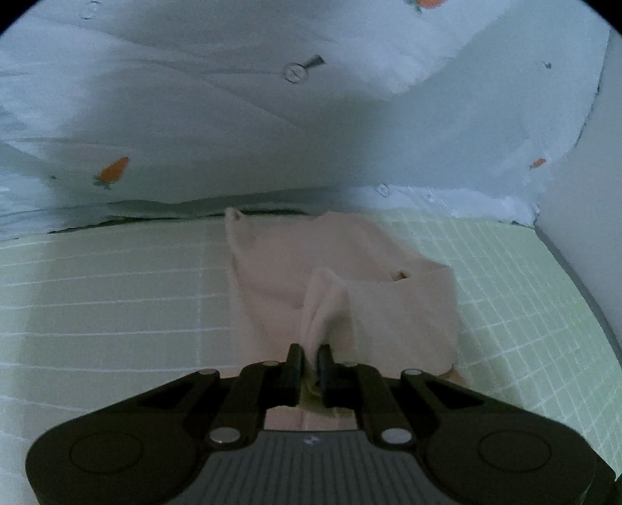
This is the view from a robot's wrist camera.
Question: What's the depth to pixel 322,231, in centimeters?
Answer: Roughly 44.6 cm.

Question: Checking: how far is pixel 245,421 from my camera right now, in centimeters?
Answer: That's 6.2 cm.

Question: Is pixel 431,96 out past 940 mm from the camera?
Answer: No.

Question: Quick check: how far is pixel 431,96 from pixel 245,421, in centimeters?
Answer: I get 51.3 cm.

